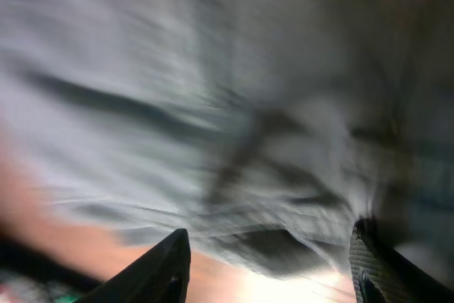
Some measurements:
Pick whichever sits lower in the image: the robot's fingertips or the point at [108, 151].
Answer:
The robot's fingertips
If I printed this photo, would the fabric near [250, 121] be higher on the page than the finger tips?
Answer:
Yes
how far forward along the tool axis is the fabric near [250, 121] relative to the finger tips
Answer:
3.1 cm
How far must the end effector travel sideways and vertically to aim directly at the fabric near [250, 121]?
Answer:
Left: 0.7 cm and up: 3.6 cm
